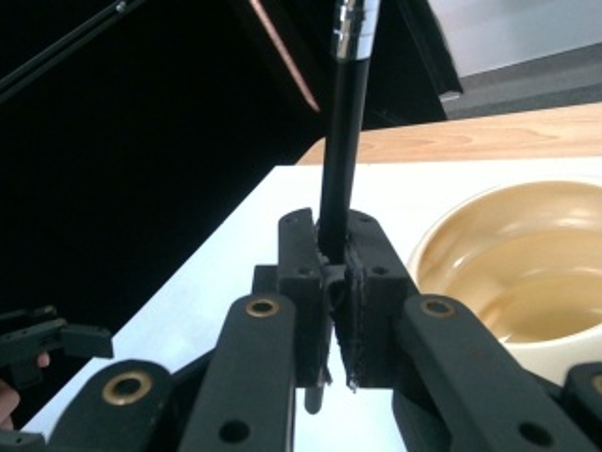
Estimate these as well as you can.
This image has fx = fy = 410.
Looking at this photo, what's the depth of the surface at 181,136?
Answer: It's 1.247 m away.
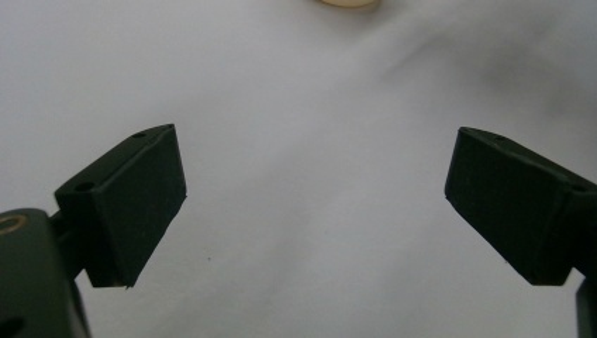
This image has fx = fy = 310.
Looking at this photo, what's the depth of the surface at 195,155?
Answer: It's 0.187 m away.
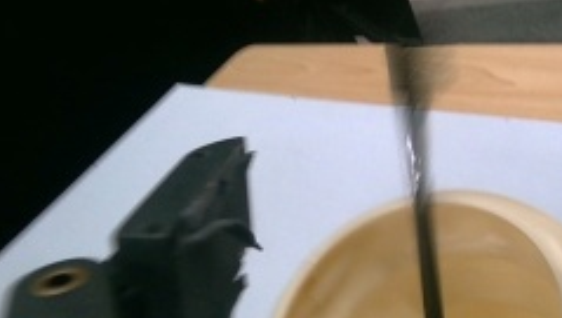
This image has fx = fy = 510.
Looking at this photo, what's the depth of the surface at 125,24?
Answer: It's 1.282 m away.
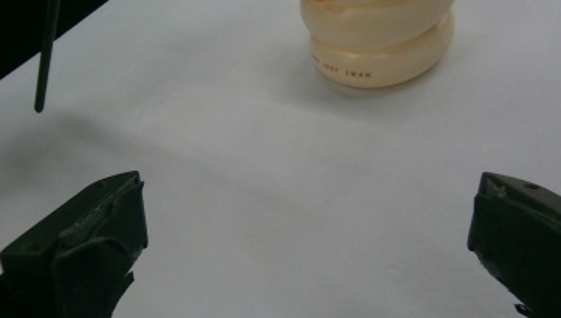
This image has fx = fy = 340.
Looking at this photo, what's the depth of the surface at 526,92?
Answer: It's 0.206 m away.
